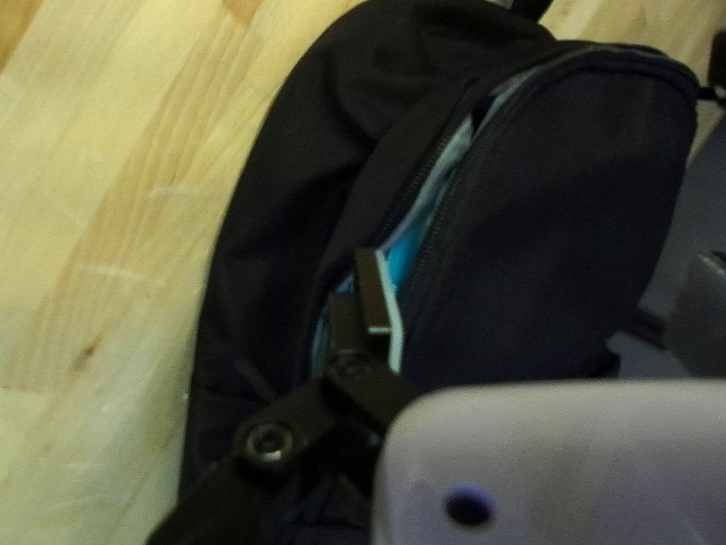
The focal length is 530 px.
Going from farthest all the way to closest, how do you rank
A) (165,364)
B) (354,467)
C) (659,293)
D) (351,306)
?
(659,293), (165,364), (351,306), (354,467)

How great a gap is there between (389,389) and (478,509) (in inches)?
1.44

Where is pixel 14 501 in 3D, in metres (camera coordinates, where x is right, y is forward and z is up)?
(-0.181, 0.262, -0.119)

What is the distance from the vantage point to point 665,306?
829 mm

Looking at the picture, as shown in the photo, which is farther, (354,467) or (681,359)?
(681,359)

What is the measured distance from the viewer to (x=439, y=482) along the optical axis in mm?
76

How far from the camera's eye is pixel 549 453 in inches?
3.13

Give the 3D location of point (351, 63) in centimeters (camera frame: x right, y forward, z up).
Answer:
(-0.6, 25.9, 10.3)

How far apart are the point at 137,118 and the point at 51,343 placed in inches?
4.46

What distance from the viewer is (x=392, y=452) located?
85 mm

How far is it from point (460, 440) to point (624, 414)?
0.087 ft

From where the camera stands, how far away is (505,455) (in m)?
0.080

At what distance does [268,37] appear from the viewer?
0.246 m

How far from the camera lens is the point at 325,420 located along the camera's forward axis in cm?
10.7

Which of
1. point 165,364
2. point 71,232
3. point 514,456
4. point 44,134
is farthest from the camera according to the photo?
point 165,364

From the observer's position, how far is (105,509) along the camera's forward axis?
1.008 ft

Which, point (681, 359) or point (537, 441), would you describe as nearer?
point (537, 441)

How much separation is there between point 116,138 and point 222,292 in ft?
0.299

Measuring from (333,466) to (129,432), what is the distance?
227 mm

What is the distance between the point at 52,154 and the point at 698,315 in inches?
9.07

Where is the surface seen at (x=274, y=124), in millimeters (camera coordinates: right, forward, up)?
(-44, 261, 74)

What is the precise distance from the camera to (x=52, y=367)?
0.798 ft

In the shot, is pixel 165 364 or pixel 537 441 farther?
pixel 165 364
